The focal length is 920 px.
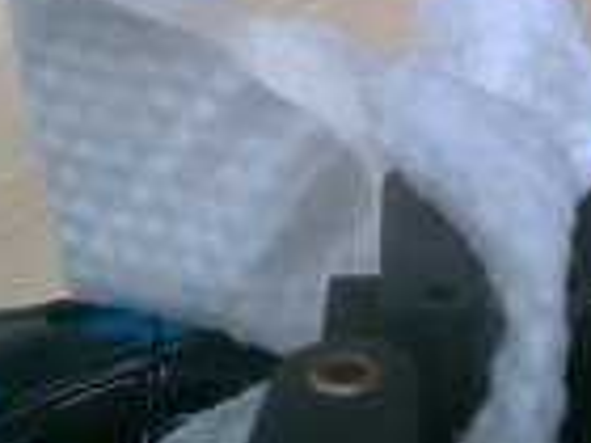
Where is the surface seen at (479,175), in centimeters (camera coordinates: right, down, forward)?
(1.9, -0.5, 9.3)

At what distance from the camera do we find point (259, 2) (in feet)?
0.57

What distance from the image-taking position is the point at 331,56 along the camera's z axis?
11.0cm

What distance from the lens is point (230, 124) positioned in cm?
10.5

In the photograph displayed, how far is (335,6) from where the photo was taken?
175 mm

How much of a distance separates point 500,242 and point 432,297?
0.040ft

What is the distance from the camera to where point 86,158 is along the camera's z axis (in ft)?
0.36

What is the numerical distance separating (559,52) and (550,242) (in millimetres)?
31

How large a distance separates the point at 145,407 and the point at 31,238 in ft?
0.18

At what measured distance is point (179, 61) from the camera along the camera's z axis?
108 millimetres

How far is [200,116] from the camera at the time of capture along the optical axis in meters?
0.11

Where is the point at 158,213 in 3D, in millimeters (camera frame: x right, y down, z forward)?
(-15, -1, 107)

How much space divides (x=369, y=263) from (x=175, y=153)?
1.01 inches

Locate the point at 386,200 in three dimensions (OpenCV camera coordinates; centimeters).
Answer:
(1.0, -0.2, 9.4)

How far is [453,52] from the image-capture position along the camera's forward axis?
109 mm

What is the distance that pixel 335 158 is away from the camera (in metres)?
0.10
